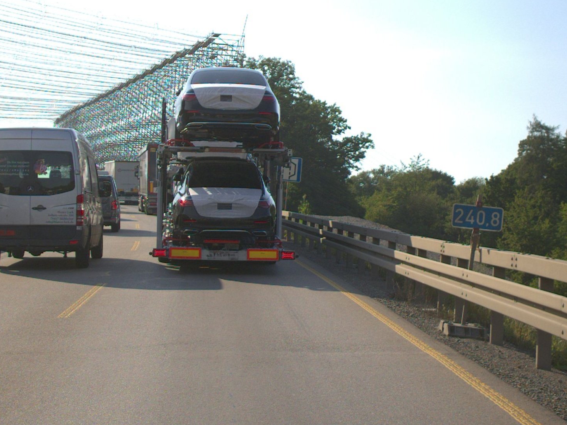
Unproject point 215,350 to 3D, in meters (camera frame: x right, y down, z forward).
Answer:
(-0.63, 1.28, 12.38)

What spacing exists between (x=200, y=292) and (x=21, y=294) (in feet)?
8.47

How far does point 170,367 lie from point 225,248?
13910mm

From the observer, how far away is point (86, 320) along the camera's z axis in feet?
49.5

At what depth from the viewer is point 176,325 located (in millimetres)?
14721

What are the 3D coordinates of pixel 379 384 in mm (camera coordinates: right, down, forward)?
(743, 1317, 10308)

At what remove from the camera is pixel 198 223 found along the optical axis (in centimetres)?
2286

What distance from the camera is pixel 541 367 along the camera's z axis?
39.7 feet

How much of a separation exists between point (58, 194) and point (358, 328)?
10.2 m

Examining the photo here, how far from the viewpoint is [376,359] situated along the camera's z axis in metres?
11.8

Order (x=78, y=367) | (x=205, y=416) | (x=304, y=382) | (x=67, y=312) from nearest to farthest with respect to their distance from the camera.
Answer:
(x=205, y=416) → (x=304, y=382) → (x=78, y=367) → (x=67, y=312)

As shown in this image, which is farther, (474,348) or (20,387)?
(474,348)

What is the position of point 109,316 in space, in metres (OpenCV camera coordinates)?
(-2.03, 1.20, 15.48)

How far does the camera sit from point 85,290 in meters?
19.7

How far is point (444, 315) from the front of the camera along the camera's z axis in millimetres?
16480

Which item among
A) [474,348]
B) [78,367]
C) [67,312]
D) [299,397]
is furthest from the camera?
[67,312]

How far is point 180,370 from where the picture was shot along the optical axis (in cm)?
1107

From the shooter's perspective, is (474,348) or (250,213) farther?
(250,213)

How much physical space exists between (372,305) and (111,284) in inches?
192

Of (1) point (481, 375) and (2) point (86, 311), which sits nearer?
(1) point (481, 375)

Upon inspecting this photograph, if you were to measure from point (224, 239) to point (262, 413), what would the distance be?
16054 millimetres

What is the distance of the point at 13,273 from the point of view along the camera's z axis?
23.1 metres

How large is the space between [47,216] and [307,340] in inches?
444
